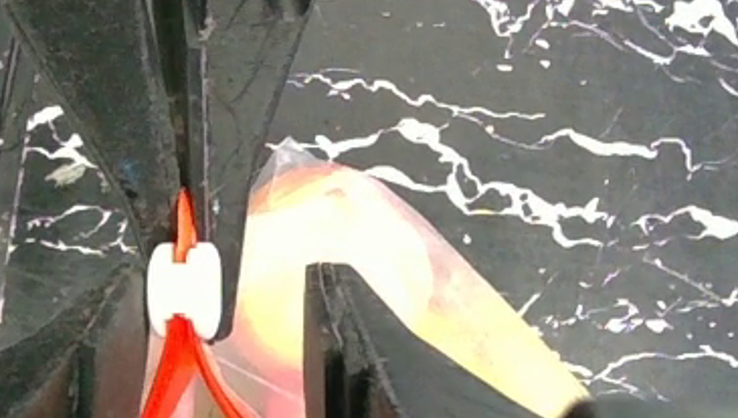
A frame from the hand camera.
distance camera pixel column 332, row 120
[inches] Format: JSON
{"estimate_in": 16.6}
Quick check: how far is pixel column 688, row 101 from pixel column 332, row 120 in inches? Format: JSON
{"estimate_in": 7.8}
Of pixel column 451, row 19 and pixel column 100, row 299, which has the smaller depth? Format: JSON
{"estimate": "pixel column 100, row 299"}
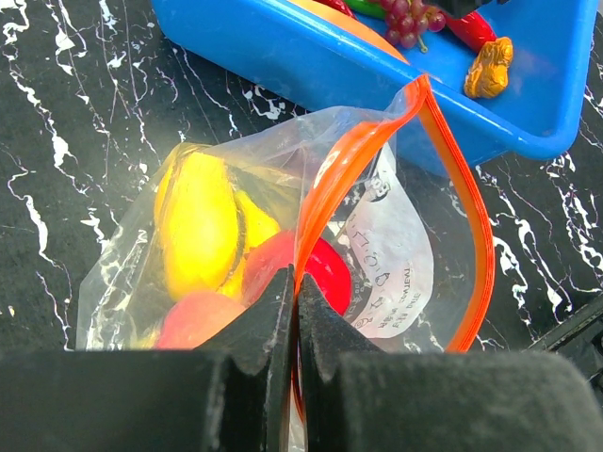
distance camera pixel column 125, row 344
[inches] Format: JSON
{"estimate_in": 11.9}
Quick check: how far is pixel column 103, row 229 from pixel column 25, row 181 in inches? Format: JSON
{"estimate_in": 2.8}
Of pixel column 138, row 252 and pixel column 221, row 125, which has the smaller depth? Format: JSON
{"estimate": "pixel column 138, row 252"}
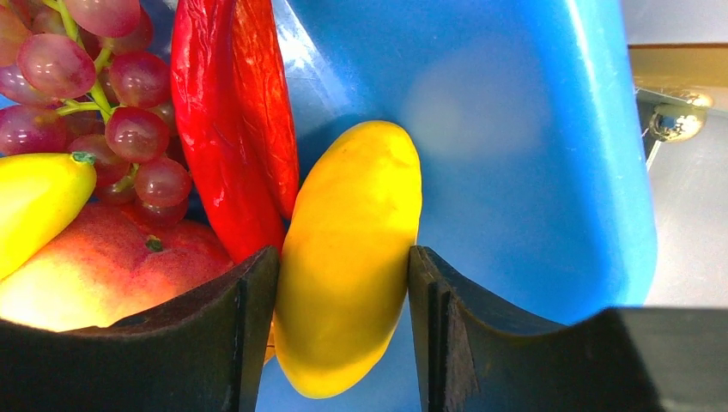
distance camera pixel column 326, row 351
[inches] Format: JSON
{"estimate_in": 5.0}
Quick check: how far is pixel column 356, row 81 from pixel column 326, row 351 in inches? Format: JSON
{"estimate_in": 4.6}
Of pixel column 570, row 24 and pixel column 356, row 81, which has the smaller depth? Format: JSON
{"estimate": "pixel column 570, row 24"}
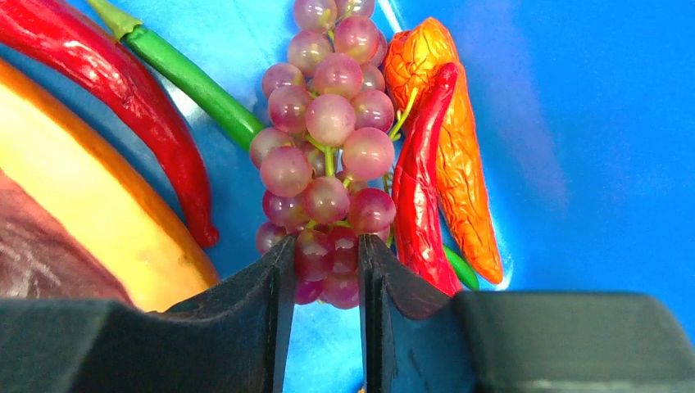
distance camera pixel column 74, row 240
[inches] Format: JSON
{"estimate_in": 5.0}
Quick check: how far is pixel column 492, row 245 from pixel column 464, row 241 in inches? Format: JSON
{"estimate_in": 0.6}
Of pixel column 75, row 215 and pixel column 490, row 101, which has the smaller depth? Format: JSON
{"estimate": "pixel column 75, row 215"}
